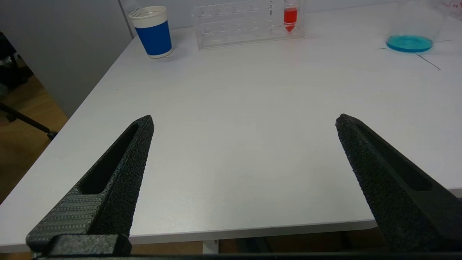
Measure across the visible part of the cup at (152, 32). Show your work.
Actual size ≈ 6.7 cm
Edge pixels: (140, 39), (168, 25)
Apparent size = √((168 − 140)² + (39 − 25)²) = 31 px
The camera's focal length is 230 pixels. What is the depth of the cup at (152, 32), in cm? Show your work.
Distance = focal length × actual size ÷ apparent size = 230 × 6.7 ÷ 31 = 49.7 cm
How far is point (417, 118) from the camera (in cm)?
29.0
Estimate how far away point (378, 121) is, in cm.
29.5
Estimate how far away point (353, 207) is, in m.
0.215
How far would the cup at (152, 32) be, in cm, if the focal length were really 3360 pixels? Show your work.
Distance = focal length × actual size ÷ apparent size = 3360 × 6.7 ÷ 31 = 726.2 cm
